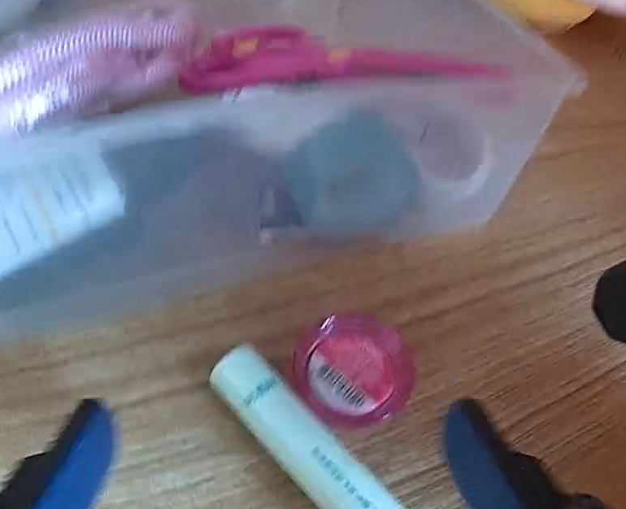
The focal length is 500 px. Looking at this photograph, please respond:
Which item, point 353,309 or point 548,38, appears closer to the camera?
point 353,309

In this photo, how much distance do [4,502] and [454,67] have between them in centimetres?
16.4

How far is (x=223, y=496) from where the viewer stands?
121 mm

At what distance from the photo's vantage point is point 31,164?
88 millimetres

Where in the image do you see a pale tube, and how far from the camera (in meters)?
[361, 498], 0.112 meters

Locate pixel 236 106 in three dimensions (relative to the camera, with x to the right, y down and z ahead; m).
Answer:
(-0.016, -0.031, 0.101)

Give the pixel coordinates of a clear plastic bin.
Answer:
[198,270]

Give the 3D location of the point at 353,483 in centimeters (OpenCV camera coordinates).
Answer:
(1.1, 5.6, 11.4)

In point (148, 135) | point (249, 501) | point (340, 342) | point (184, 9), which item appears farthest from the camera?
point (184, 9)

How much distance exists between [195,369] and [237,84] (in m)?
0.101

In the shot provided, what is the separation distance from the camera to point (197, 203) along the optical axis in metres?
0.122

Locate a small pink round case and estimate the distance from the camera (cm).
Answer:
(353, 367), 13.9 cm

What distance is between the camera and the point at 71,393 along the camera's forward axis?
0.432 feet

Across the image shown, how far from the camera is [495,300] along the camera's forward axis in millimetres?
173

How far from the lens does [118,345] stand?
143 millimetres

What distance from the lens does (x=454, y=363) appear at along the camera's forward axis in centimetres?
15.6

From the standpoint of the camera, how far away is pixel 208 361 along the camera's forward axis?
0.145m

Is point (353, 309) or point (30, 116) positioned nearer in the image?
point (30, 116)

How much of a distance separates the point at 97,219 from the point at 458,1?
6.22 inches

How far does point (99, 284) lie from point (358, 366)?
0.077m

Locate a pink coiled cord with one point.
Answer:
[52, 67]
